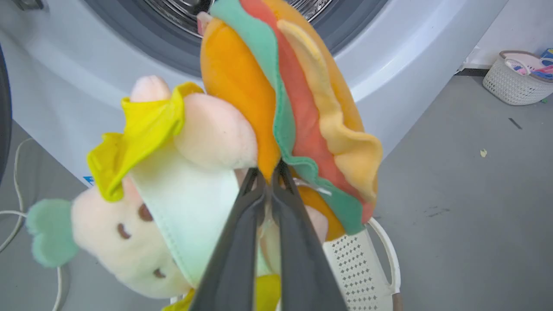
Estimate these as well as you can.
- the cream basket located at column 358, row 264 z-depth: 37.2 cm
- farther item, the spot at pixel column 398, row 213 vs the spot at pixel column 252, row 91: The spot at pixel column 398, row 213
- farther from lens, the spot at pixel column 109, row 114 or the spot at pixel column 52, row 282: The spot at pixel column 52, row 282
- larger camera distance the spot at pixel column 65, row 60 or the spot at pixel column 484, row 147: The spot at pixel column 484, row 147
- the spot at pixel column 429, row 173 distance to camera: 61.5 cm
- Distance (the spot at pixel column 429, row 173, the cream basket located at column 358, row 264): 41.7 cm
- the spot at pixel column 484, row 147 → the spot at pixel column 65, row 60 length: 108.5 cm
